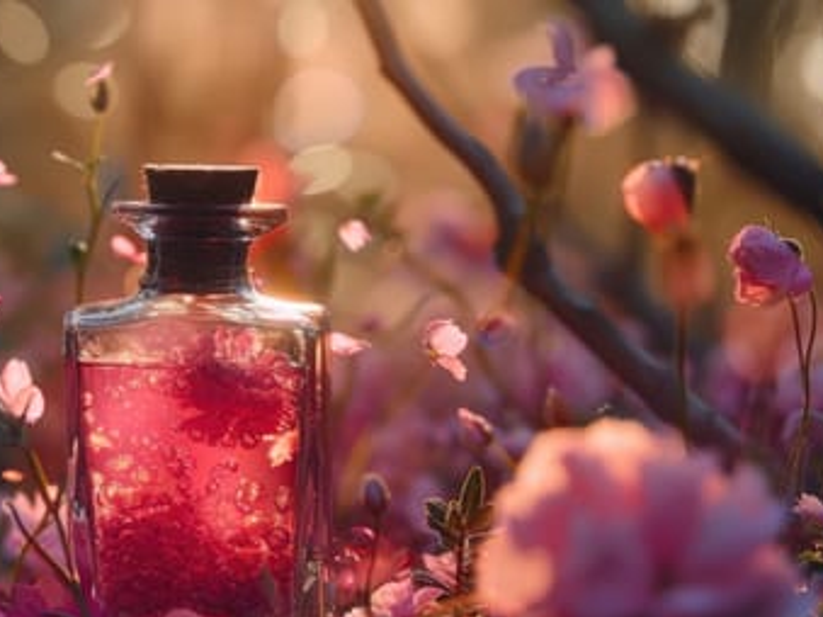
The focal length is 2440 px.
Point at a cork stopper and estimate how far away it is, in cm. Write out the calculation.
Location: (200, 185)
Edge pixels: (146, 183), (256, 185)
Size in pixels = sqrt((256 - 146)^2 + (185 - 183)^2) = 110 px
Physical size ≈ 2.5 cm
Depth = focal length * physical size / size in pixels = 2440 * 2.5 / 110 = 55.5 cm
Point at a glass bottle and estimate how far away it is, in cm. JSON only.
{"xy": [202, 419], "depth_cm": 57.0}
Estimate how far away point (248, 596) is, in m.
0.572
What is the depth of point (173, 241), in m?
0.587
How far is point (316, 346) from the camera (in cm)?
60.0
